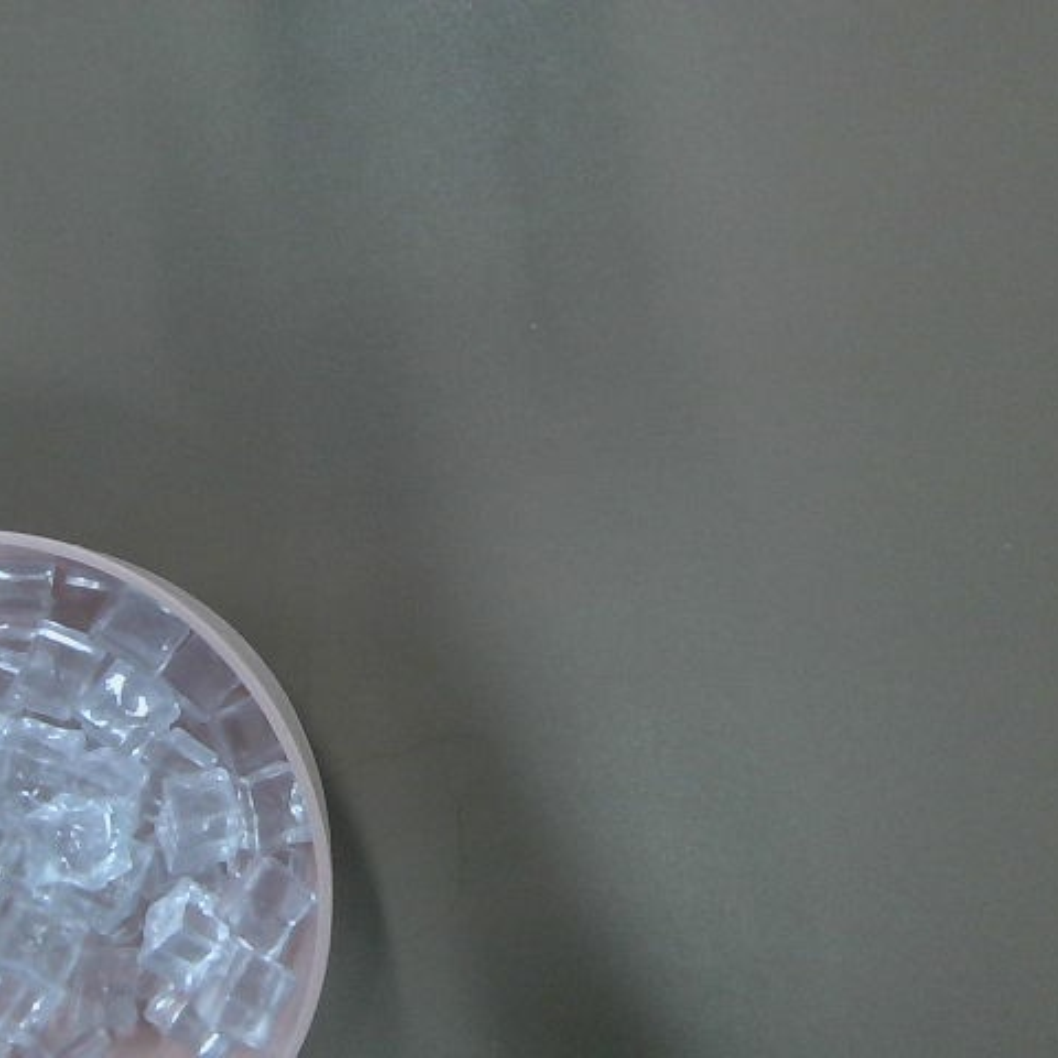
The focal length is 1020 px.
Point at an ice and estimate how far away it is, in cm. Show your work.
Position in the image: (265, 902)
Edge pixels: (240, 938), (290, 871)
Apparent size = √((290 - 240)² + (938 - 871)²) = 84 px
Physical size ≈ 2.5 cm
Distance = focal length · physical size / apparent size = 1020 · 2.5 / 84 = 30.4 cm
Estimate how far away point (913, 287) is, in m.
0.339
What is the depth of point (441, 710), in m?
0.367
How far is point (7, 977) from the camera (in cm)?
33.2
